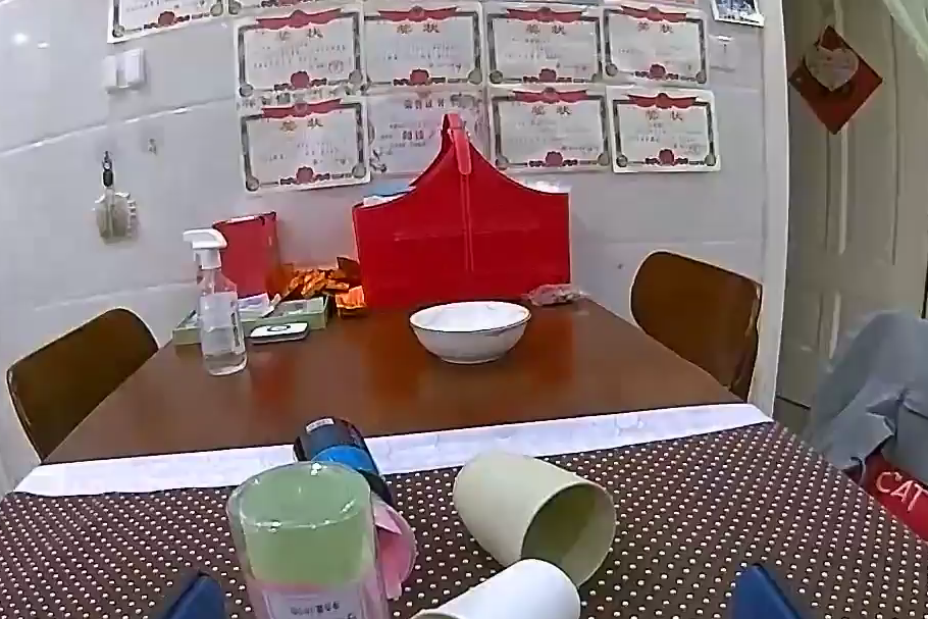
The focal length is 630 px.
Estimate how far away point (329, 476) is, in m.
0.288
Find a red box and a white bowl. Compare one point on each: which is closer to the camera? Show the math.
Red box: at (471, 235), depth: about 116.2 cm
White bowl: at (460, 331), depth: about 81.9 cm
Comparison: 81.9 < 116.2
Closer: white bowl
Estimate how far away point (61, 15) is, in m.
1.020
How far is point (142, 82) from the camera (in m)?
1.125
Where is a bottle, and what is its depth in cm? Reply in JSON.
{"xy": [216, 295], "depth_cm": 86.0}
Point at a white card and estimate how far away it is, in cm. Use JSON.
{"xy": [664, 134], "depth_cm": 135.1}
